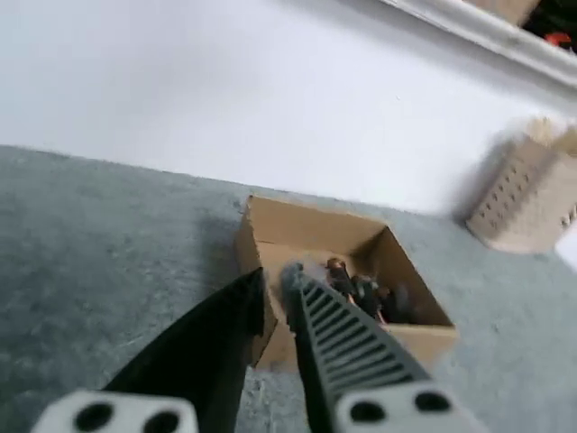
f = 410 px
Operator: For this image, is the spot at (20, 242) less than 600 millimetres away from the camera? True or false?
Robot: True
Operator: How far back from the lens is the white wall at (270, 99)? In millimeters, please.
Robot: 454 millimetres
Operator: Between the beige perforated block at (523, 193) and the spot at (556, 364), which is further from where the shot was taken?
Robot: The beige perforated block at (523, 193)
Operator: Compare the spot at (422, 84) with the spot at (105, 304): which one is closer to the camera?
Robot: The spot at (105, 304)
Operator: the spot at (143, 300) further than 600 millimetres from cam
True or false?
Robot: False
Operator: Checking: how far is the spot at (490, 32) from my camera right now? In millimeters, please.
Robot: 446 millimetres
